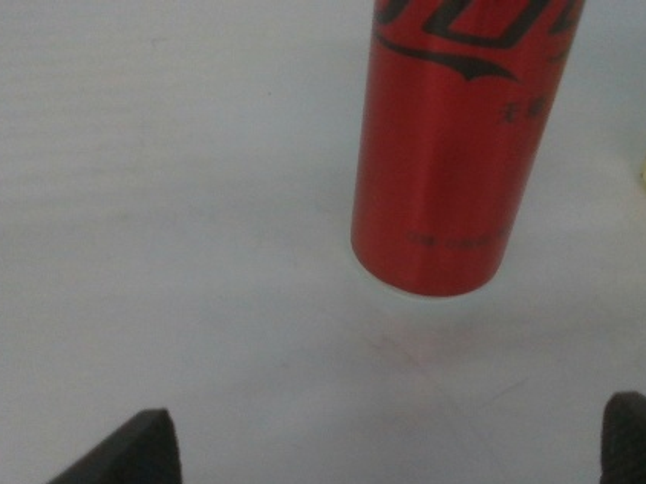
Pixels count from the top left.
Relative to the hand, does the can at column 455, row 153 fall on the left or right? Easy: right.
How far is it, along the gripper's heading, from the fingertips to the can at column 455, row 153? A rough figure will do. The can at column 455, row 153: 10 cm.
